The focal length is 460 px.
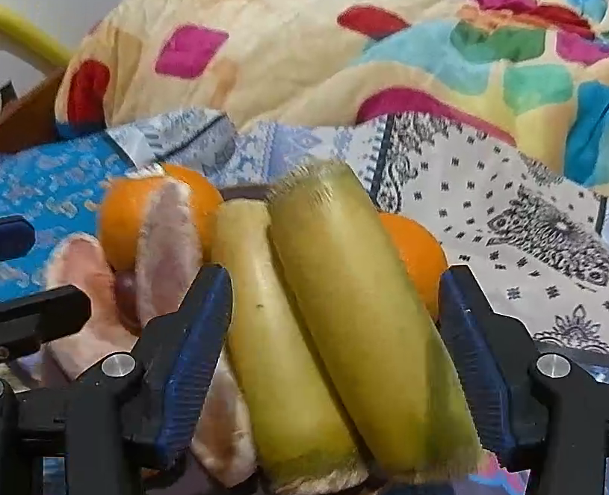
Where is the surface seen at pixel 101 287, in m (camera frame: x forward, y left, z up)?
(0.202, 0.094, -0.022)

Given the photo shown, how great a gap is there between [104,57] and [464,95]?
0.519 metres

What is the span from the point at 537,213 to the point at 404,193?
0.097 m

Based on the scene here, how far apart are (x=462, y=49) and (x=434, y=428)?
0.465m

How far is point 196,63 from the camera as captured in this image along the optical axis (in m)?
0.506

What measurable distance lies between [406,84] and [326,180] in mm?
266

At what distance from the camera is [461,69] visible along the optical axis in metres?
0.436

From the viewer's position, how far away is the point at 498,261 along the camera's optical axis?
8.92 inches

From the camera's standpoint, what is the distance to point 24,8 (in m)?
1.047

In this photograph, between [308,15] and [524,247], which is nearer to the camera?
[524,247]

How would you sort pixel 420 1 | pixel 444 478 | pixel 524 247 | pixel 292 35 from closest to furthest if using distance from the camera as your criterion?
pixel 444 478
pixel 524 247
pixel 292 35
pixel 420 1

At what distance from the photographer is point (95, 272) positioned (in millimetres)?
206

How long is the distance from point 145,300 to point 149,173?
0.228 feet

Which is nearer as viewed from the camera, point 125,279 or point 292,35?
point 125,279

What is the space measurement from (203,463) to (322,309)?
0.074 meters

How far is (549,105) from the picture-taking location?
0.382 metres

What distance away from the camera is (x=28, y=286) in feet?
0.816

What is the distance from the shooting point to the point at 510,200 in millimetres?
298

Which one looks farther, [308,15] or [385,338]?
[308,15]

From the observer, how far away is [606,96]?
38.1cm

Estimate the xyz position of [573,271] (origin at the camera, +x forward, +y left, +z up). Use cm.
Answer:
(22.0, -14.4, -1.8)

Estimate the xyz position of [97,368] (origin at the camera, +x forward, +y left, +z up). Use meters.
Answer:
(0.080, 0.039, -0.024)

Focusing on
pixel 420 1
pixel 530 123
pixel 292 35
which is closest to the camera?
pixel 530 123
